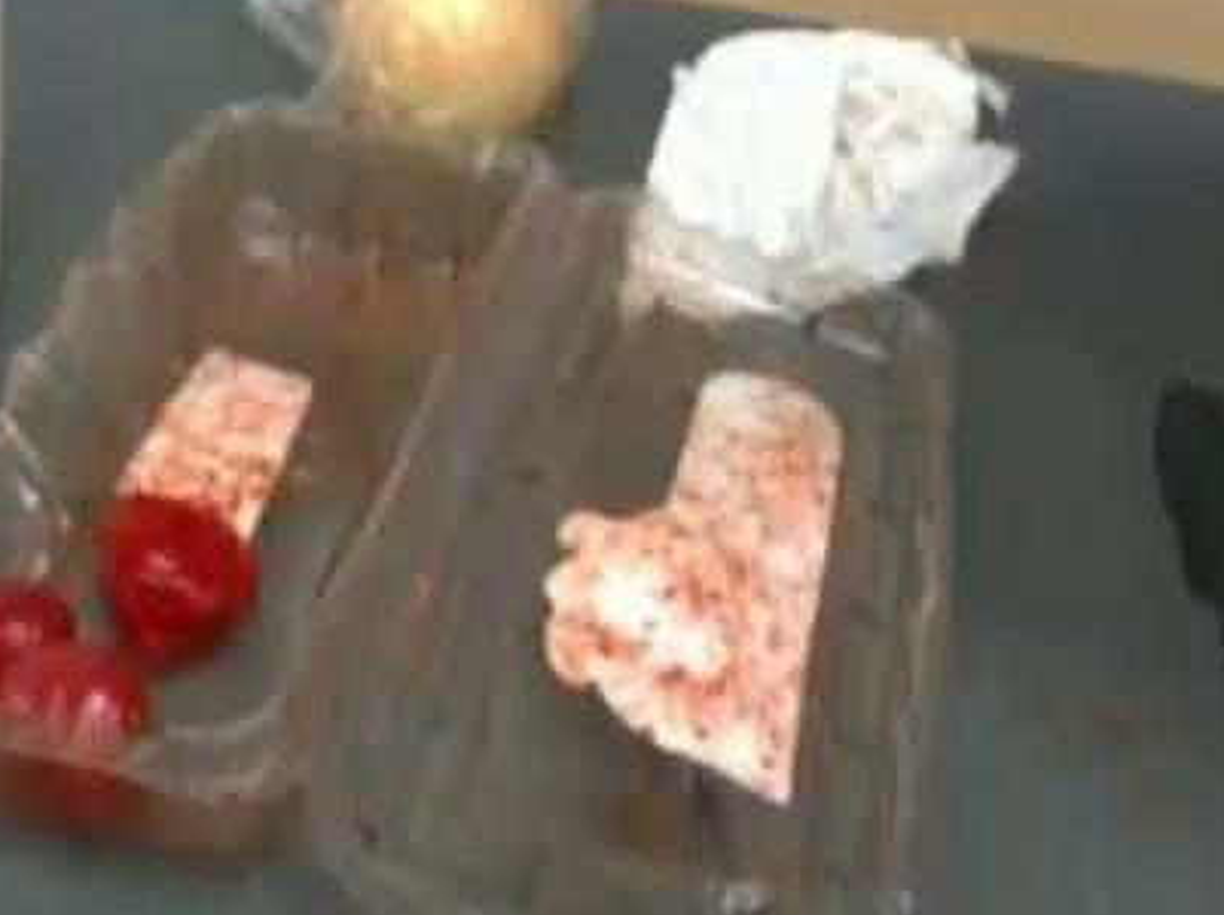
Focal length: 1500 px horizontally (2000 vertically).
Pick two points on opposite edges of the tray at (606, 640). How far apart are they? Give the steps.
Real size ≈ 12.8 cm
Edge pixels: (334, 606), (940, 683)
Size in pixels = √((940 - 334)² + (683 - 606)²) = 611 px
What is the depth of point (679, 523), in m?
0.331
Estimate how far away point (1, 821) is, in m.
0.293
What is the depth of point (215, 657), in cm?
32.1
